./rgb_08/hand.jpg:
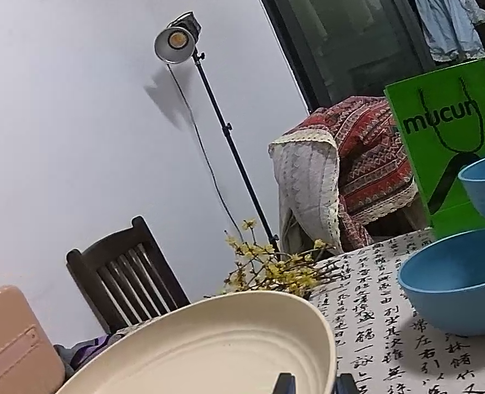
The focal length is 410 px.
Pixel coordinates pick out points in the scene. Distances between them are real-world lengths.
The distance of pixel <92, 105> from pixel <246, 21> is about 0.98 metres.
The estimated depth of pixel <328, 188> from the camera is 1.13 metres.
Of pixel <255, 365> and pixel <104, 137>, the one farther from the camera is pixel <104, 137>.
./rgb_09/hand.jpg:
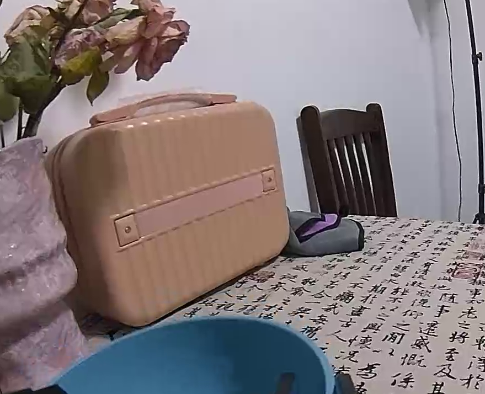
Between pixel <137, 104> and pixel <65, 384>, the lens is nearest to pixel <65, 384>.
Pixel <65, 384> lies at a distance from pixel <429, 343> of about 0.31 metres.
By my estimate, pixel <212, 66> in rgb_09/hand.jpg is 0.78 metres from the camera.
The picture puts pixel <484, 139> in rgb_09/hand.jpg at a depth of 1.58 metres.
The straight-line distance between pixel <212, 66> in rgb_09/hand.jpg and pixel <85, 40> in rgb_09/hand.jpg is 0.43 metres.
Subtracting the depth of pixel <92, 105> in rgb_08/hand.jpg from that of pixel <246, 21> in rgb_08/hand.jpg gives 0.54 metres.
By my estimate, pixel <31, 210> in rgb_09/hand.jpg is 0.33 metres from the camera.
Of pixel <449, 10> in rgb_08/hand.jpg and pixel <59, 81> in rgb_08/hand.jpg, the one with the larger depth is pixel <449, 10> in rgb_08/hand.jpg.
